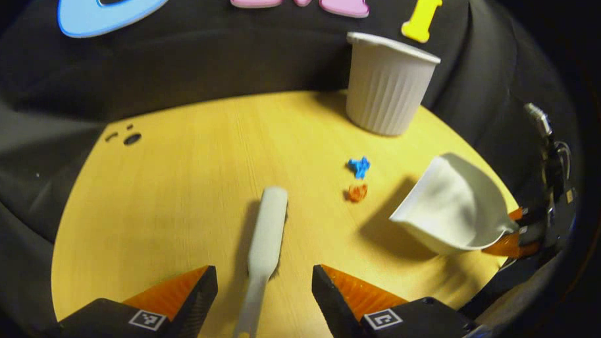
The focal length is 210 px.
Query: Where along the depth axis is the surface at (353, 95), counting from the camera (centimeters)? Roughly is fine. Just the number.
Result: 50
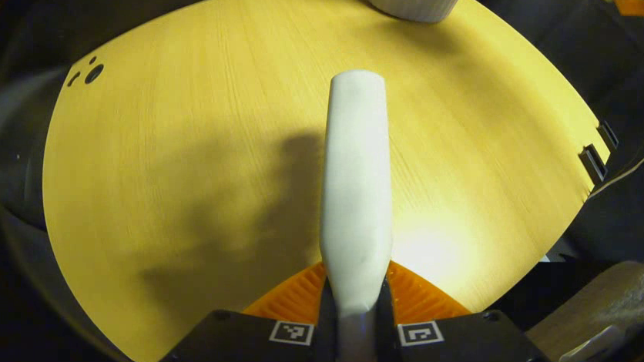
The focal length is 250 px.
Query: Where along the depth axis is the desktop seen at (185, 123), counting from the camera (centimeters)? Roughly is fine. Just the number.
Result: 26
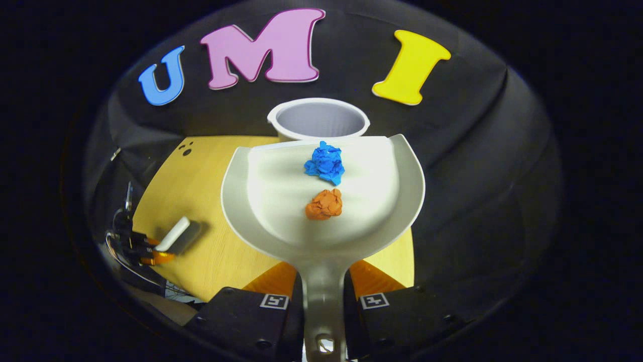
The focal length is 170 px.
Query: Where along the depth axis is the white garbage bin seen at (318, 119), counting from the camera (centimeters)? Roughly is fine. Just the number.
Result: 46
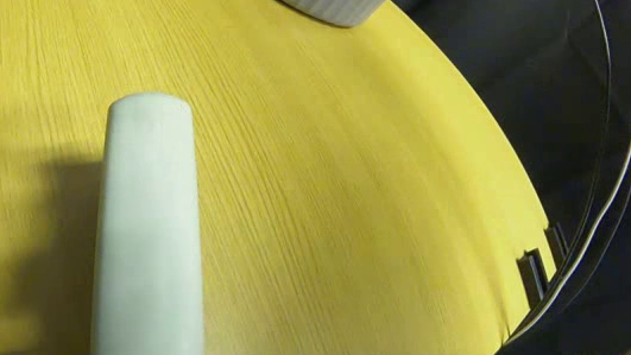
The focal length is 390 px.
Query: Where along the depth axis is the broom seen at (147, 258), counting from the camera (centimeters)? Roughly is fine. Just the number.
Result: 10
